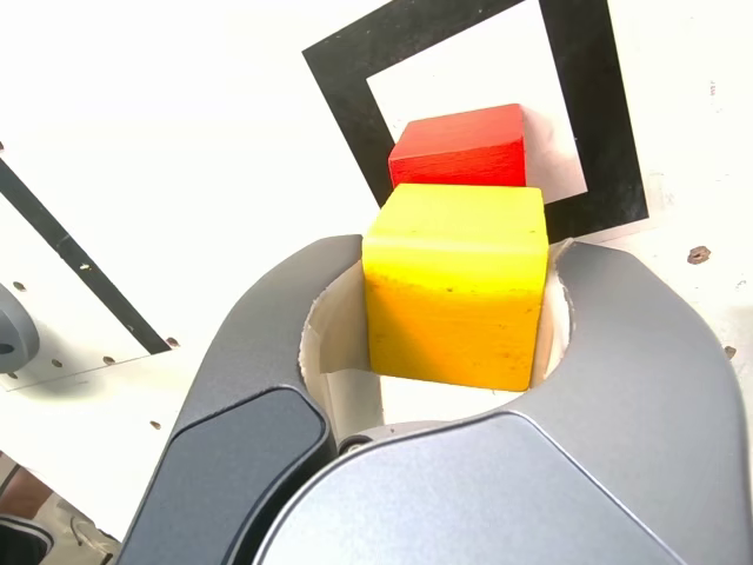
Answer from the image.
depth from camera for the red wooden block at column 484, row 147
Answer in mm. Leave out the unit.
132

